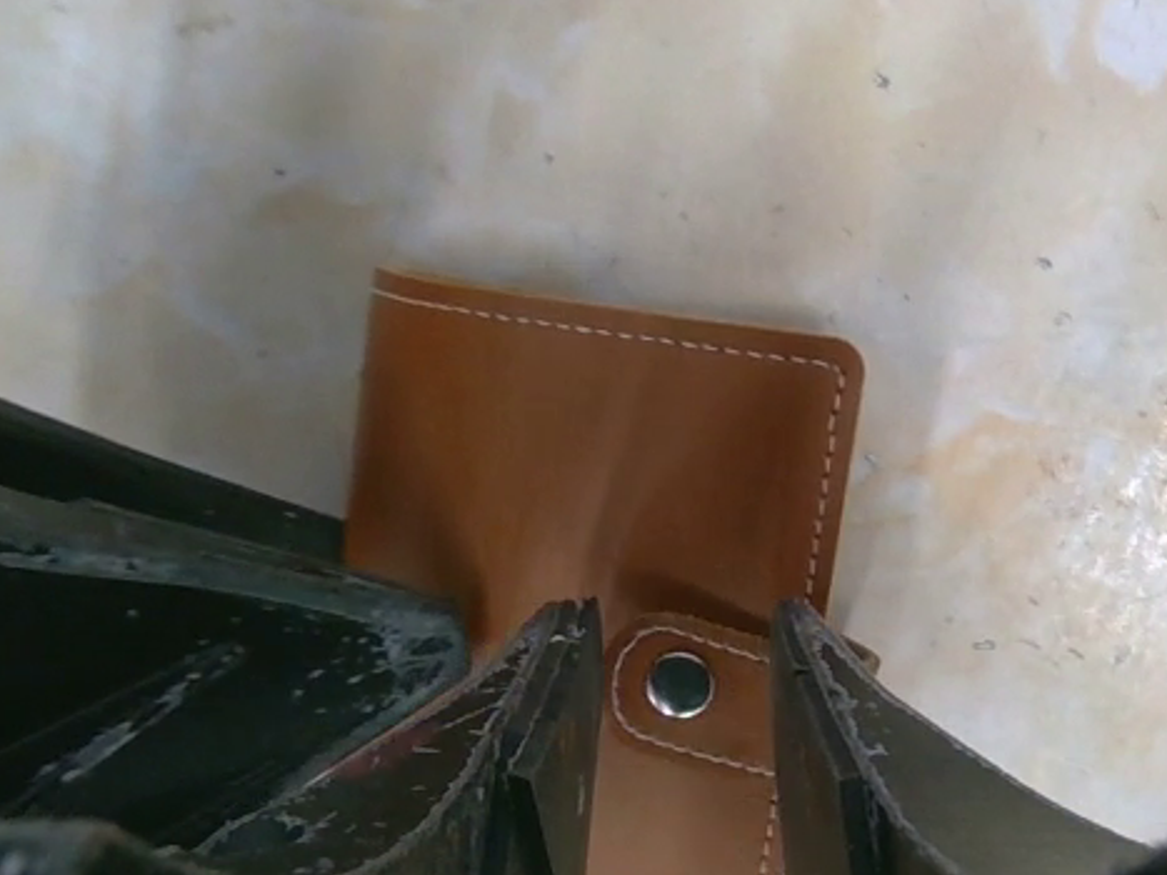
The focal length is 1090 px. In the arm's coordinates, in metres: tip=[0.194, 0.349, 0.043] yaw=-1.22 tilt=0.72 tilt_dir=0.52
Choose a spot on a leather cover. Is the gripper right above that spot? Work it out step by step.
Leather cover: at (605, 451)
Going straight down, the gripper lands at: (689, 596)
Offset right in the picture: about -0.012 m
Offset up in the picture: about 0.022 m
Picture right, in the arm's axes = (cos(yaw), sin(yaw)) = (cos(-1.22), sin(-1.22)) = (0.344, -0.939)
Picture up, in the arm's axes = (-sin(yaw), cos(yaw)) = (0.939, 0.344)
Move = offset right * picture right + offset up * picture up = -0.012 * (0.344, -0.939) + 0.022 * (0.939, 0.344) = (0.017, 0.019) m
New position = tip + move = (0.194, 0.349) + (0.017, 0.019) = (0.211, 0.368) m
Distance to move = sqrt(0.017^2 + 0.019^2) = 0.025 m
Lined up (within 0.02 m)? 0.025 >= 0.02, so no
